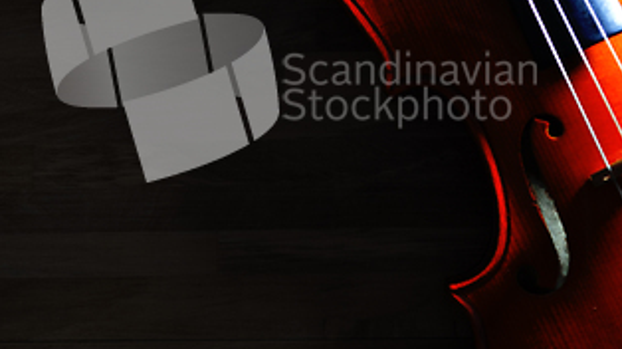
Input: What's the camera's distance to the f-hole at column 543, row 205?
Output: Somewhere near 33.3 cm.
Input: Determine the distance from the f-hole at column 543, row 205 to point column 183, row 141.
Output: Roughly 17.1 cm in a straight line.
Input: How far away does point column 111, row 252 sit from the point where this was shot?
Output: Around 40.5 cm.
Input: From the camera, how far is point column 254, row 50?
Output: It's 41.6 cm away.
Input: Distance between point column 12, row 290 and point column 254, row 50 please
Output: It's about 16.4 cm.
Input: Guess how far point column 12, row 290 is from the lens.
Output: Roughly 40.4 cm.
Input: For this image, determine the depth of point column 183, row 141.
Output: It's roughly 41.0 cm from the lens.
